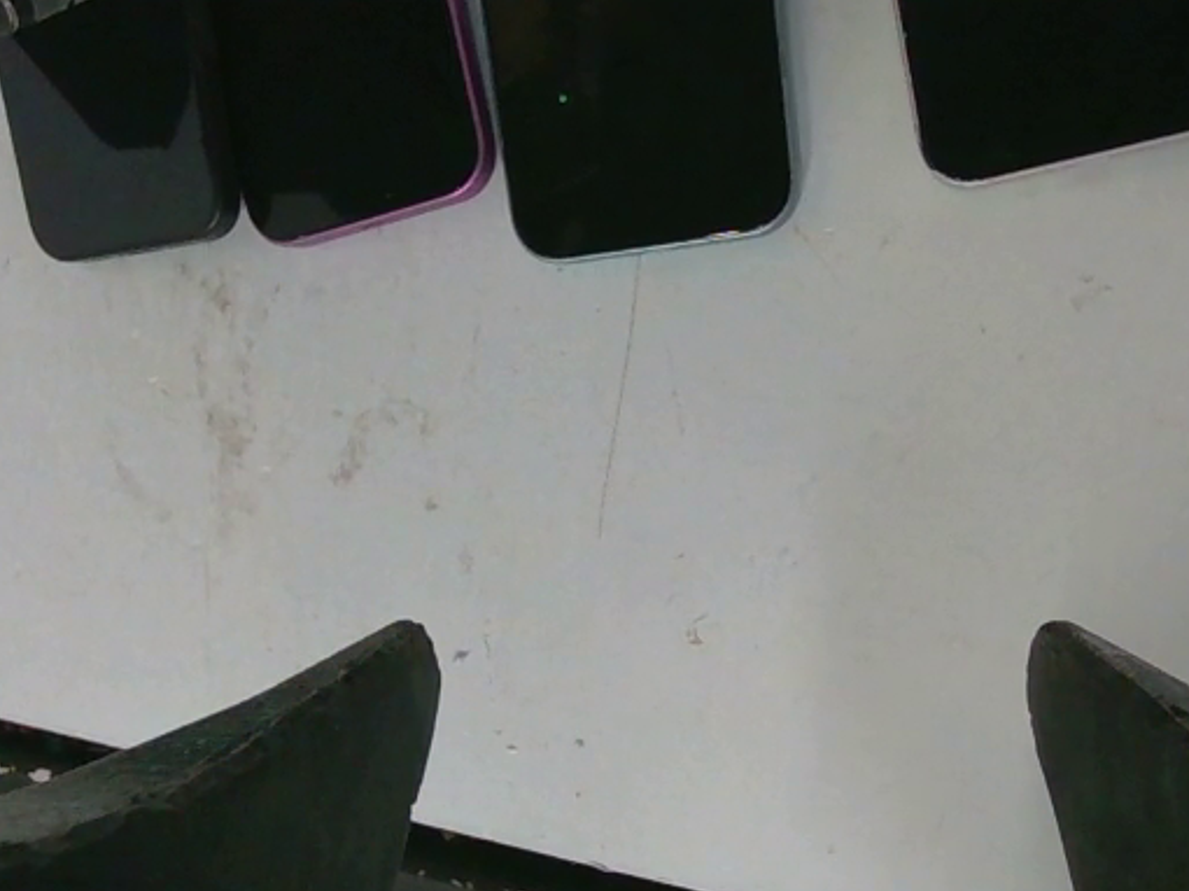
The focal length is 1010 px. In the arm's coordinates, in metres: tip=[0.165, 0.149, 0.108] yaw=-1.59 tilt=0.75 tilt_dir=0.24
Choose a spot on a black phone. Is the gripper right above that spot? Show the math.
Black phone: pixel (110, 68)
Spot straight below the gripper: (833, 533)
Offset right in the picture ≈ -0.188 m
Offset up in the picture ≈ 0.119 m
Picture right, in the arm's axes = (cos(yaw), sin(yaw)) = (cos(-1.59), sin(-1.59)) = (-0.019, -1.000)
Picture up, in the arm's axes = (-sin(yaw), cos(yaw)) = (1.000, -0.019)
Move = offset right × picture right + offset up × picture up = -0.188 × (-0.019, -1.000) + 0.119 × (1.000, -0.019) = (0.123, 0.186) m
Target = tip + move = (0.165, 0.149) + (0.123, 0.186) = (0.288, 0.335) m
Length of the move = √(0.123² + 0.186²) = 0.223 m
Lined up (within 0.02 m)? 0.223 ≥ 0.02, so no
